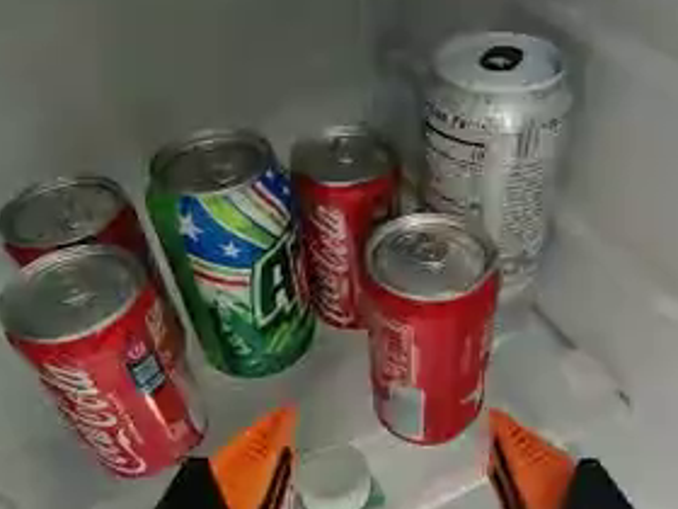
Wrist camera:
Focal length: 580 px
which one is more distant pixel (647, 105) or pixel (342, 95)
pixel (342, 95)

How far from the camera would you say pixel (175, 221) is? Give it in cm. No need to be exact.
25

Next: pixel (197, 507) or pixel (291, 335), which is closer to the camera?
pixel (197, 507)

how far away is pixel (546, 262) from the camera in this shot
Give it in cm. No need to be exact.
31

